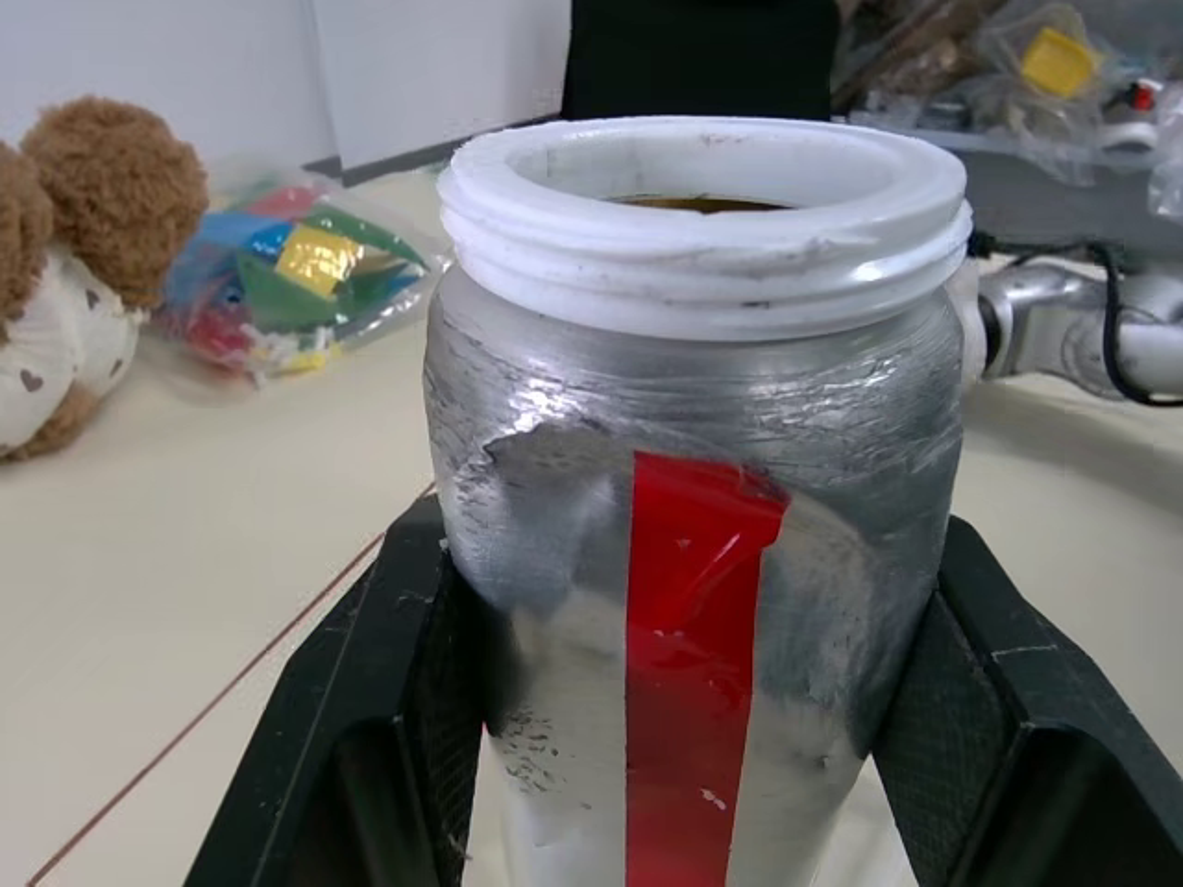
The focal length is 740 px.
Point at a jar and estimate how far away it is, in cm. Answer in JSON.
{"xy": [695, 414], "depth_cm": 5.6}
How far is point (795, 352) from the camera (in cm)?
5.5
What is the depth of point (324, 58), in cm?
77.1
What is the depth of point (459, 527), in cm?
6.8
